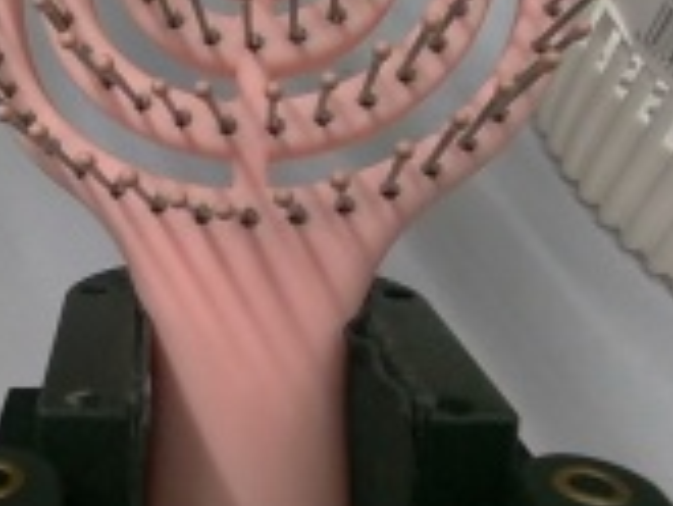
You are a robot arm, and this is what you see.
<question>dist the hairbrush at (246, 397) to point (128, 438)?</question>
<answer>1.8 centimeters.</answer>
<question>Estimate depth: the hairbrush at (246, 397).
[A] 8.5 centimeters
[B] 17.0 centimeters</question>
<answer>A</answer>
<question>depth of point (650, 365)
[A] 96.9 centimeters
[B] 44.3 centimeters
[C] 20.3 centimeters
[D] 211.9 centimeters</question>
<answer>C</answer>
<question>Can you tell how far point (214, 144) is from the camera?
[A] 8.7 centimeters
[B] 41.6 centimeters
[C] 19.0 centimeters</question>
<answer>A</answer>
